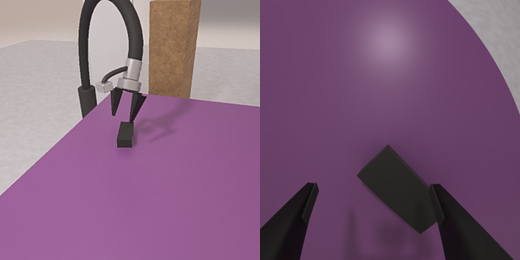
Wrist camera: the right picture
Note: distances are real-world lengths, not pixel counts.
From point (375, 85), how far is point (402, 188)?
0.134m

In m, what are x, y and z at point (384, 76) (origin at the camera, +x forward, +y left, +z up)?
(0.203, 0.006, 0.072)

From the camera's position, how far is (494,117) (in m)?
0.202

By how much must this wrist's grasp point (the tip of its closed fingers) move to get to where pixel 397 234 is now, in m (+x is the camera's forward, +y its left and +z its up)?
(0.105, -0.026, -0.119)

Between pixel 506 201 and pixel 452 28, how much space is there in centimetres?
29.7

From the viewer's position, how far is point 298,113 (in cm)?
20.6

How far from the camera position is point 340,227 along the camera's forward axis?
20.9 cm

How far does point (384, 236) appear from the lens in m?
0.209

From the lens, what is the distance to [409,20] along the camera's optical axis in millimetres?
201

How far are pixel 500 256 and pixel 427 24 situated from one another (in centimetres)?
26.6

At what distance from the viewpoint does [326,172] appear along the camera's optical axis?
207 millimetres

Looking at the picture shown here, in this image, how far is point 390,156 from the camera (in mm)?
173

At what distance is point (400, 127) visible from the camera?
8.05 inches

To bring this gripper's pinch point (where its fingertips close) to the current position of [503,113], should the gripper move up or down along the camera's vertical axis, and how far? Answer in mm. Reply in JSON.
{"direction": "up", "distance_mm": 66}

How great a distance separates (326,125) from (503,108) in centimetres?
26.4

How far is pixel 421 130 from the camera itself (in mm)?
204

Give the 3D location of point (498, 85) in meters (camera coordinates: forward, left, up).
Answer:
(0.201, -0.170, 0.068)

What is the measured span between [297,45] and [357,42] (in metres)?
0.105

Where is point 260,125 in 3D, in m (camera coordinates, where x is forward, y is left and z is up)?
(0.208, 0.222, 0.008)

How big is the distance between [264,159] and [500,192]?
1.321 feet
